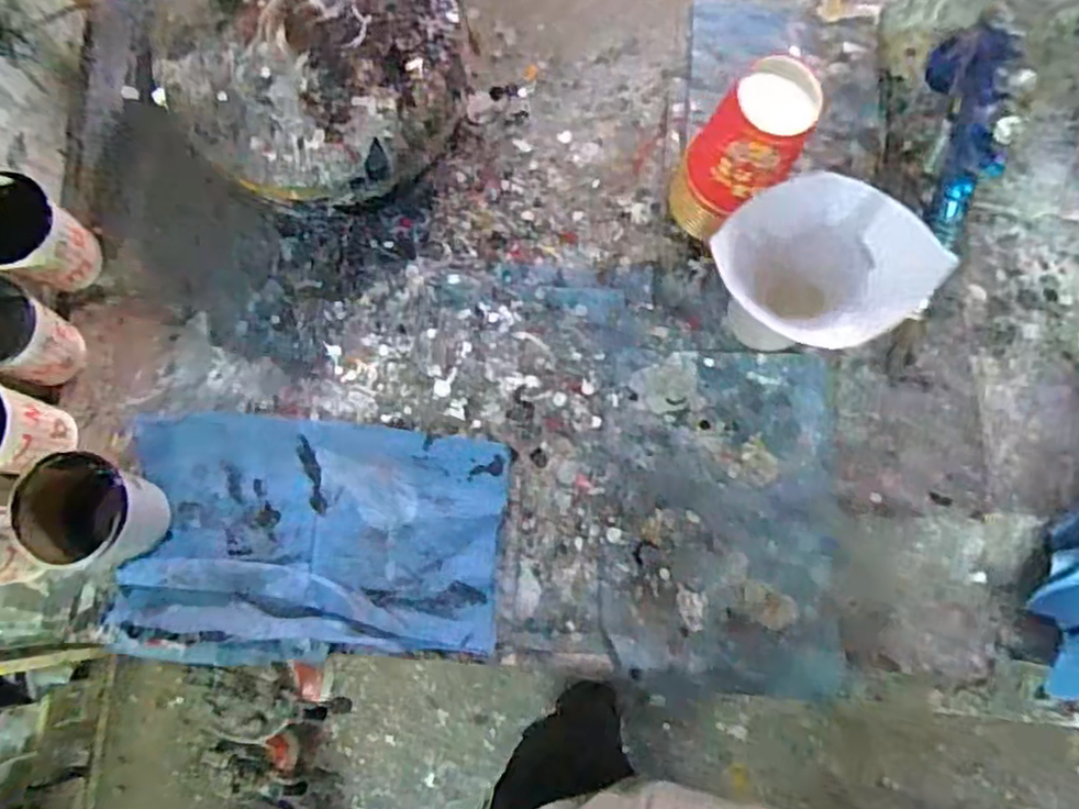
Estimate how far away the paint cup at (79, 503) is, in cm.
53.5
